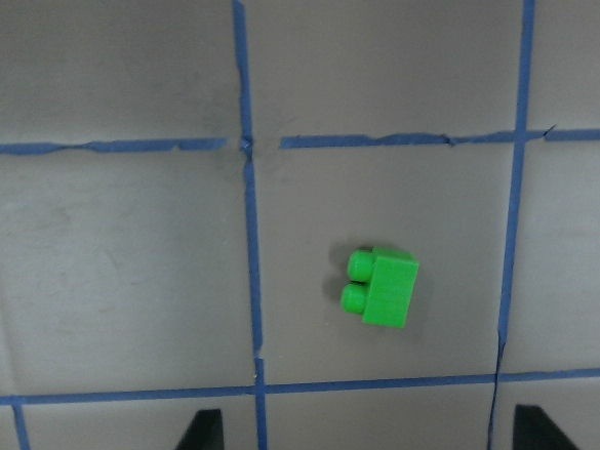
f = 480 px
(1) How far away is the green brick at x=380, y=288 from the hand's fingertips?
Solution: about 25.6 cm
